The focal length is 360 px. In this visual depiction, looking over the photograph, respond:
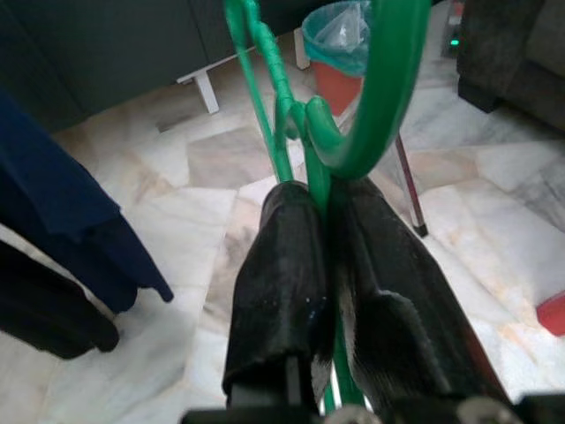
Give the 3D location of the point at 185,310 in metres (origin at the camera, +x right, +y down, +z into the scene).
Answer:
(-0.233, 0.247, 0.866)

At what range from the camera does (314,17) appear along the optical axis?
1.08m

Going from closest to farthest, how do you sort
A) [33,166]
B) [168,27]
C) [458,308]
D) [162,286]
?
[458,308] → [33,166] → [162,286] → [168,27]

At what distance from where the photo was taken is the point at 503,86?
1009mm

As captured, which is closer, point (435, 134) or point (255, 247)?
point (255, 247)

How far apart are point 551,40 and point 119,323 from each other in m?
1.23

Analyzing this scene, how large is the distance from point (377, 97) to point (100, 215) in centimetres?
38.0

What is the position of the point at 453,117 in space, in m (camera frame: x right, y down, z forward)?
(0.552, -0.292, 1.137)

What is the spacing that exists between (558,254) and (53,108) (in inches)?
51.56

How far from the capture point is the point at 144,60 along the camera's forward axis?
957mm

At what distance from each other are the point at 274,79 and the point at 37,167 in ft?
0.93

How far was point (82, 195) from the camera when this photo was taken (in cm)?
35.0

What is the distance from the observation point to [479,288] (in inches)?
31.91

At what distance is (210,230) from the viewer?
3.243 feet

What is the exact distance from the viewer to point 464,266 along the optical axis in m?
0.84

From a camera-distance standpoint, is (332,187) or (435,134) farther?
(435,134)

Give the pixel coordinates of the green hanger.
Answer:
(380, 98)

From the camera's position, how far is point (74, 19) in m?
0.83
